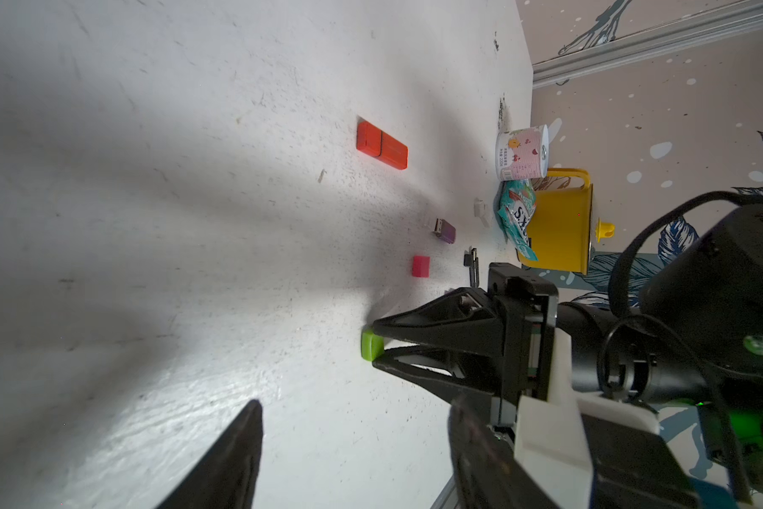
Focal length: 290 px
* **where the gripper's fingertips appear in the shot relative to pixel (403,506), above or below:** above
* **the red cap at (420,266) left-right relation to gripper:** right
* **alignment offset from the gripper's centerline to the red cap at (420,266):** right by 5.7 cm / down by 3.6 cm
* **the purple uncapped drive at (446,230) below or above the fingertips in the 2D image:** above
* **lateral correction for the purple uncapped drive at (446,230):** right
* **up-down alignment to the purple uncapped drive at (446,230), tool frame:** down by 2.7 cm
